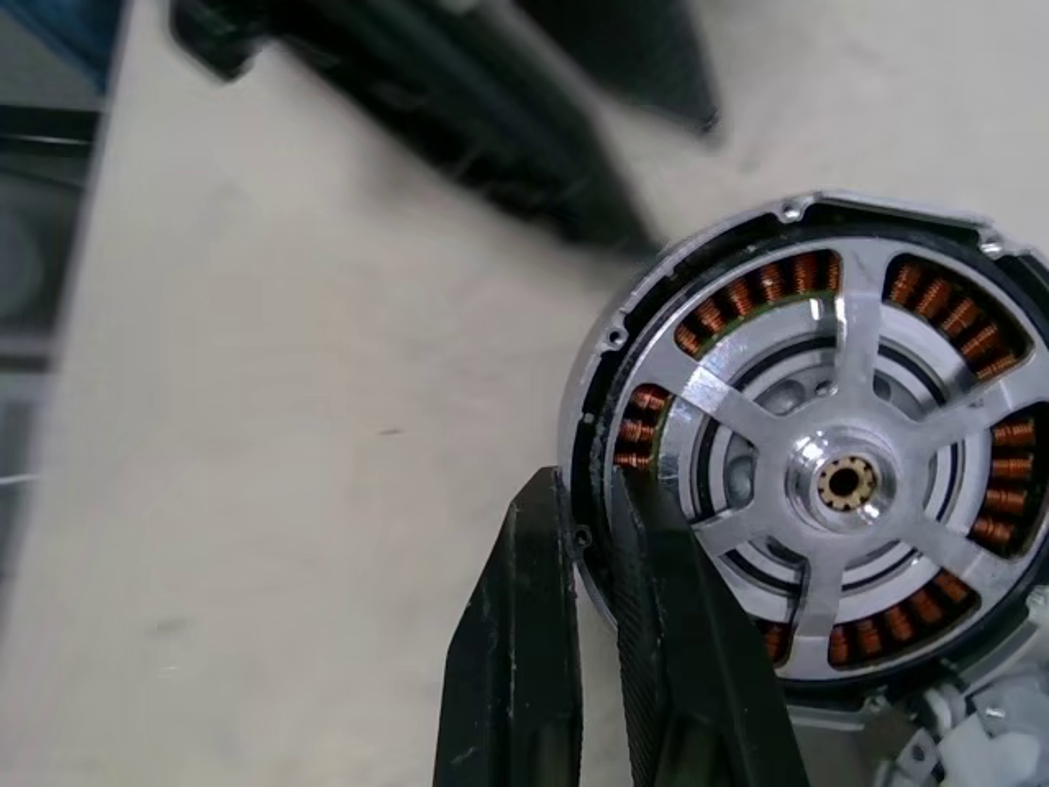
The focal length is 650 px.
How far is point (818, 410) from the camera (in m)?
0.09
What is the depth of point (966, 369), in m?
0.09
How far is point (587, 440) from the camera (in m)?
0.10
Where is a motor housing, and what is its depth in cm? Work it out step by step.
Position in the image: (820, 474)
Edge pixels: (803, 195), (803, 715)
Apparent size = 715 − 195 = 520 px
True size ≈ 7.6 cm
Depth = focal length × true size / apparent size = 650 × 7.6 / 520 = 9.5 cm
